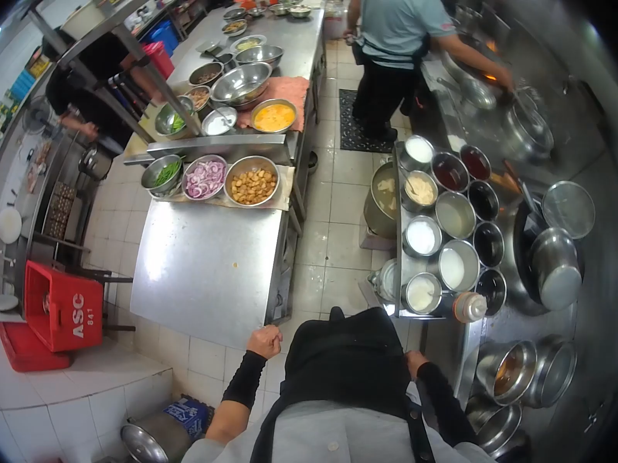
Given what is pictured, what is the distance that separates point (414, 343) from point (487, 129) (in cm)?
138.2

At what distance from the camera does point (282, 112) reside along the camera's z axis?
0.818 meters

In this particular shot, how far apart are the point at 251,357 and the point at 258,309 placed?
147 mm

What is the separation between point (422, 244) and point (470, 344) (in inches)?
16.63

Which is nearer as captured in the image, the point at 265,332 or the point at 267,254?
the point at 265,332

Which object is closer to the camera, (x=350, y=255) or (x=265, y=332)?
(x=265, y=332)

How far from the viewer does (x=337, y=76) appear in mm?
2170

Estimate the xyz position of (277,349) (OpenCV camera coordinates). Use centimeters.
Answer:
(-8.1, 31.9, 58.4)

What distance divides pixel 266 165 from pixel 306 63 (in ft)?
2.127

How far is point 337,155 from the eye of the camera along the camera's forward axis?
183.3 centimetres

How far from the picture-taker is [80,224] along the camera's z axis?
1834 mm

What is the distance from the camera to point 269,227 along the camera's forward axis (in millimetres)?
731

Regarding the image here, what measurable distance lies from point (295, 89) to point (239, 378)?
1.088 metres

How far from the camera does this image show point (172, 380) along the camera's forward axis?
1.398 m

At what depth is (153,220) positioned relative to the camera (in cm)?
78.4

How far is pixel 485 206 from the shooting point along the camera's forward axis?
2.342ft

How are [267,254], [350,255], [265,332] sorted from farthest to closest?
[350,255], [267,254], [265,332]

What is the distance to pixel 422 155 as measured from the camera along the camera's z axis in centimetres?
72.1

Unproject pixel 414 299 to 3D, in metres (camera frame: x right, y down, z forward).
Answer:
(0.319, 0.201, 0.641)

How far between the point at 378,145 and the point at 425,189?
46.88 inches

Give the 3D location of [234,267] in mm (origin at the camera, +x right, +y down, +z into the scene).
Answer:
(-226, 110, 699)

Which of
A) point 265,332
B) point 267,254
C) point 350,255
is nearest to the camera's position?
point 265,332
